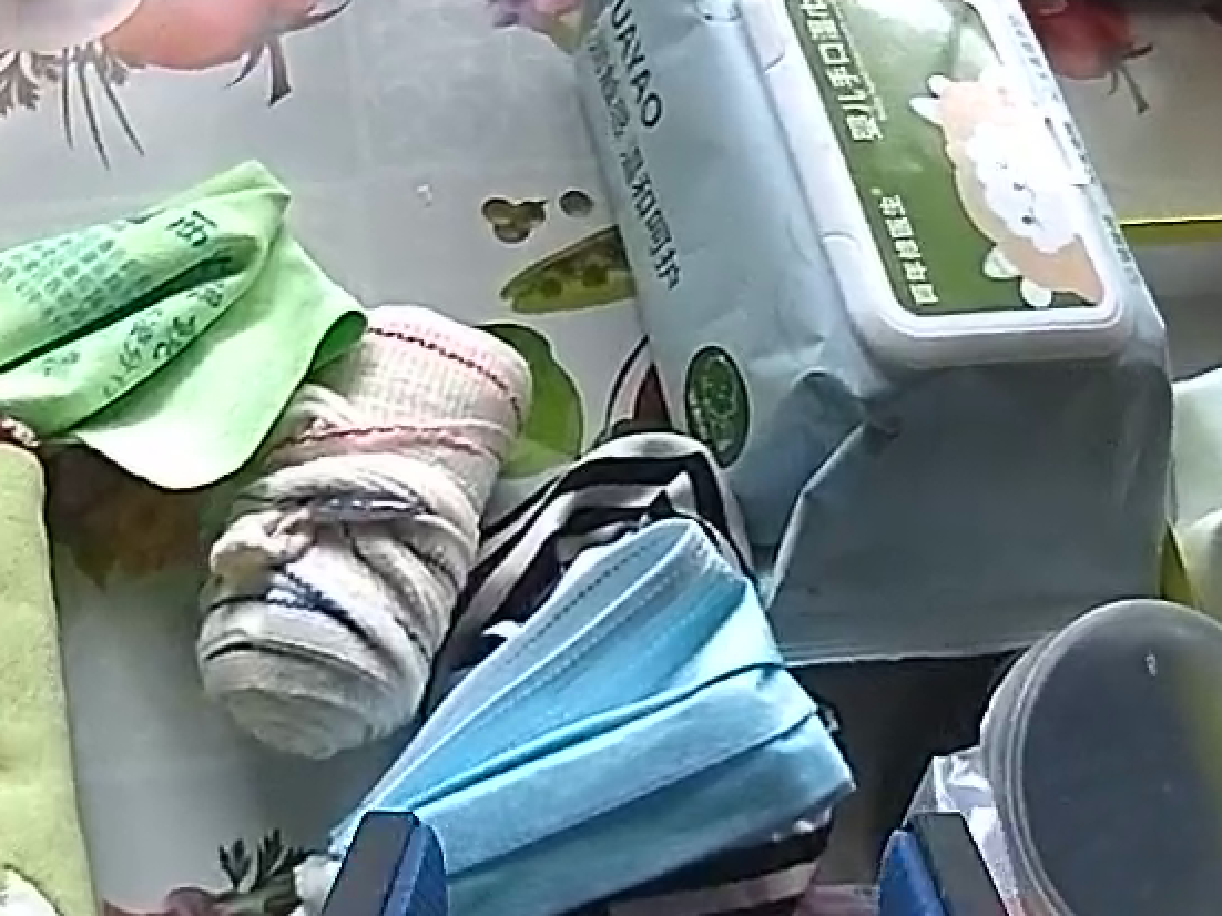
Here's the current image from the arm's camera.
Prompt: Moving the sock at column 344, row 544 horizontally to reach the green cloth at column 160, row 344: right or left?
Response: left

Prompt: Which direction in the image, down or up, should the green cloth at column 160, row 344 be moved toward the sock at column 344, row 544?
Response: down

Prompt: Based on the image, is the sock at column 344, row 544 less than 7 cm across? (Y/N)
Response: Y

